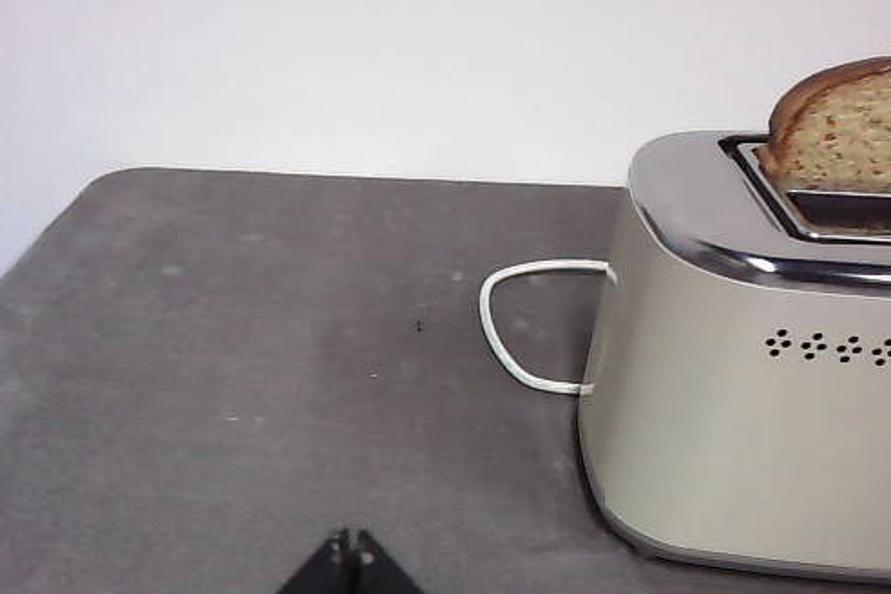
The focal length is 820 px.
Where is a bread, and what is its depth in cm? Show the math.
Pixel: (846, 120)
Edges: (837, 67), (837, 189)
Apparent span = 189 − 67 = 122 px
Real span ≈ 5.6 cm
Depth = focal length × real span / apparent span = 820 × 5.6 / 122 = 37.6 cm
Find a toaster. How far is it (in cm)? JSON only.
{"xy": [745, 392], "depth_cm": 34.9}
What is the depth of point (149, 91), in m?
0.82
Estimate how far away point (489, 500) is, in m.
0.47
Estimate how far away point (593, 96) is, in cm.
78.7
